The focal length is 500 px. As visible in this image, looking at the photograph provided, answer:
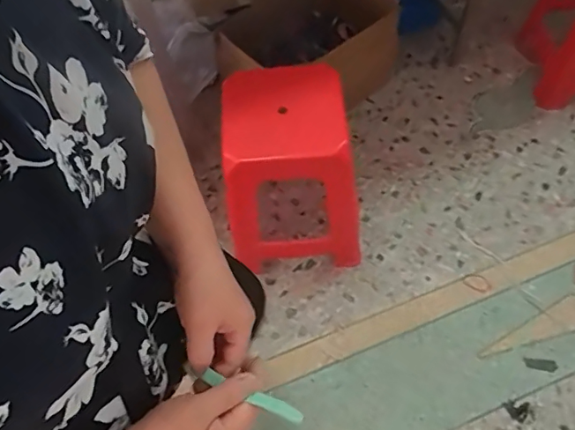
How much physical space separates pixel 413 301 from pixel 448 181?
0.406m

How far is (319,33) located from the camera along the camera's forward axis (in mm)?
1706

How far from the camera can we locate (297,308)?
134.8cm

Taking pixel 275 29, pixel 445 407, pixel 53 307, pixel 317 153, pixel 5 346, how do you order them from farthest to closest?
pixel 275 29
pixel 445 407
pixel 317 153
pixel 53 307
pixel 5 346

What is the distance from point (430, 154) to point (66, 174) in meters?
1.439

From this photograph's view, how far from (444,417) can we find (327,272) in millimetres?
458

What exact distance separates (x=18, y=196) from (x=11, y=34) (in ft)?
0.254

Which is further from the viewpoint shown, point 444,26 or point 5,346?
point 444,26

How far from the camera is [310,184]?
150.5cm

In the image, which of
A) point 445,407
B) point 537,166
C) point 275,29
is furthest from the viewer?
point 275,29

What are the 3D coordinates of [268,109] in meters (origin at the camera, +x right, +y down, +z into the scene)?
(-0.041, -0.231, 1.094)

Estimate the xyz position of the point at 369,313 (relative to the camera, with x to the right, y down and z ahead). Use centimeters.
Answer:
(21.7, 26.2, 133.2)

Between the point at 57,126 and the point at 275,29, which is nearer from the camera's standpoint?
the point at 57,126

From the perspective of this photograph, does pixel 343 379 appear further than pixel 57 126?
Yes

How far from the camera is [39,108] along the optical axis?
25.5 centimetres

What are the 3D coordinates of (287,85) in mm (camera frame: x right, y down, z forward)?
(-1, -286, 1107)

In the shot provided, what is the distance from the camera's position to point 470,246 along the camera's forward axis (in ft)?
4.635

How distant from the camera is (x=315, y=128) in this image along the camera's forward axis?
1068 mm

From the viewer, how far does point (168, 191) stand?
0.447 metres

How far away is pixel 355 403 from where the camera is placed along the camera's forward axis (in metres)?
1.231

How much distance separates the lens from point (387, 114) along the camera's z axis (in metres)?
1.680

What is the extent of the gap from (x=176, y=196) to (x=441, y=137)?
1.314 meters

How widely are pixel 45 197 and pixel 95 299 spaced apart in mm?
76
